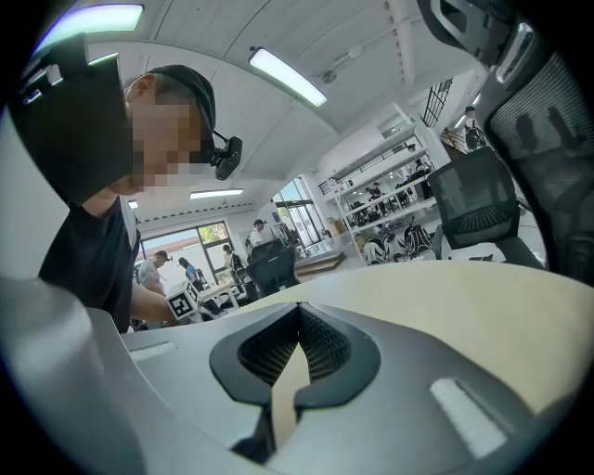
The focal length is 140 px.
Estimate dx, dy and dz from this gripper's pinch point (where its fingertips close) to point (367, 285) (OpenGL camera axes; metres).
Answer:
(0.188, -0.085, -0.237)

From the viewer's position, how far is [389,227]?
9.235 feet

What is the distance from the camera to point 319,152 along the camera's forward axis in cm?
315.2

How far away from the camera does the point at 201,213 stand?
372.0 centimetres

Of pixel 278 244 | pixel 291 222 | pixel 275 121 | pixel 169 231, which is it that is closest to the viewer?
pixel 278 244

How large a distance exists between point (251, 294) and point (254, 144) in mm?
2607

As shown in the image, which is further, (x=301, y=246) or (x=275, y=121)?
(x=301, y=246)

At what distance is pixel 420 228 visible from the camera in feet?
5.50

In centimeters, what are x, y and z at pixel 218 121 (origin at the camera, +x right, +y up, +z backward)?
(-114.2, 158.3, -149.6)

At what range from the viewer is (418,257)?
63.43 inches

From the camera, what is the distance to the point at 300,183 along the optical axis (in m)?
5.22

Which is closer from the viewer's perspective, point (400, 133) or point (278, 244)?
point (278, 244)

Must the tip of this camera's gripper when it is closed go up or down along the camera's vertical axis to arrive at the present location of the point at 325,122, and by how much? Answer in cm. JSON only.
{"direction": "up", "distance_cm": 211.2}

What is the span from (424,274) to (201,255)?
4.77m

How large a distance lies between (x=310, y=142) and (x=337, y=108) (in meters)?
0.99

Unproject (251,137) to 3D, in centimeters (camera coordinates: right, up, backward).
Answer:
(-84.9, 168.7, -209.8)

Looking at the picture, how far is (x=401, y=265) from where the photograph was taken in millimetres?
327

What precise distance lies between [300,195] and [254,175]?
228.5 cm

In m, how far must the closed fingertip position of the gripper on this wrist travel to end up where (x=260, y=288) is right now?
1.38

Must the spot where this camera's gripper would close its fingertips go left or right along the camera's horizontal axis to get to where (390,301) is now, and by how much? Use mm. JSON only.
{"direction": "right", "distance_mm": 193}

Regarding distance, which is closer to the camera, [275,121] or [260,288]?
[260,288]

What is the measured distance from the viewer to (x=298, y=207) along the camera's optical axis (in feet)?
16.59

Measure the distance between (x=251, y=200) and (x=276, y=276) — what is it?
12.652ft

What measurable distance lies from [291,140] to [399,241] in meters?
2.79

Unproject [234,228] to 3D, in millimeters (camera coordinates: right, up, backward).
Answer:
(-2088, 172, -4241)

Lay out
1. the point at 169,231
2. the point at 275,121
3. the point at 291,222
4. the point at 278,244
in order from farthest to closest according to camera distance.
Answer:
the point at 291,222
the point at 169,231
the point at 275,121
the point at 278,244

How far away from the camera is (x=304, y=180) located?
16.658 feet
